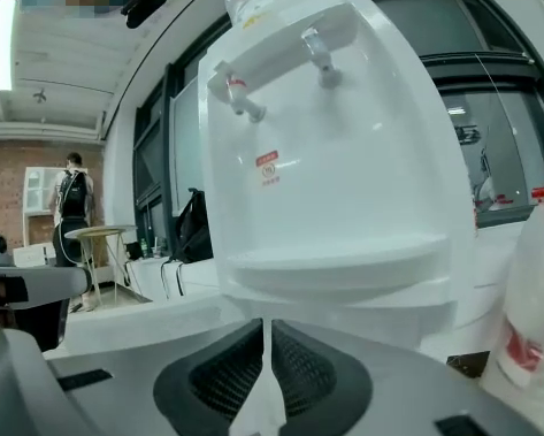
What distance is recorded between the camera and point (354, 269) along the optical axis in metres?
0.13

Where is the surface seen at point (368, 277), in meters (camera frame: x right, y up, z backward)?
(0.079, -0.048, -0.126)

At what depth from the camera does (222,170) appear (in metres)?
0.24

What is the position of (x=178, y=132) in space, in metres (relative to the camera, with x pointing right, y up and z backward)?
(-0.901, 0.849, -1.492)

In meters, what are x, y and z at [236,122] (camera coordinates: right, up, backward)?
(-0.056, 0.153, -0.257)

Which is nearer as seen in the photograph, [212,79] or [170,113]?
[212,79]

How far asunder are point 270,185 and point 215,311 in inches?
7.94

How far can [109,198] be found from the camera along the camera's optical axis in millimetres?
1922

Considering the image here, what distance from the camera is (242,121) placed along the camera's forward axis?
25.0cm

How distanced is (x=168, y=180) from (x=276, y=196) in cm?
166.3

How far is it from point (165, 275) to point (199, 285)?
16.16 inches

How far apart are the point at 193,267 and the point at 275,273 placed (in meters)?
0.75

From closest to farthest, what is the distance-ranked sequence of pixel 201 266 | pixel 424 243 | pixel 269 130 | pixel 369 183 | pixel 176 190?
pixel 424 243
pixel 369 183
pixel 269 130
pixel 201 266
pixel 176 190

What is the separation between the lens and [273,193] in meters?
0.22

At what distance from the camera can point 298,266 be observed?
15.1 centimetres

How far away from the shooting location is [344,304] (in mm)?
145

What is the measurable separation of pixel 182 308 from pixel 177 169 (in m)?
1.61

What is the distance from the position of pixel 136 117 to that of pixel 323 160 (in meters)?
3.20

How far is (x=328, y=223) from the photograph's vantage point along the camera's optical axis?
0.18 m

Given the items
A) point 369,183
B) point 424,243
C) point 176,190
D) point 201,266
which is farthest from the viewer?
point 176,190

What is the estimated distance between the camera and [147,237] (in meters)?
1.96

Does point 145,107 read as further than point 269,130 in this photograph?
Yes
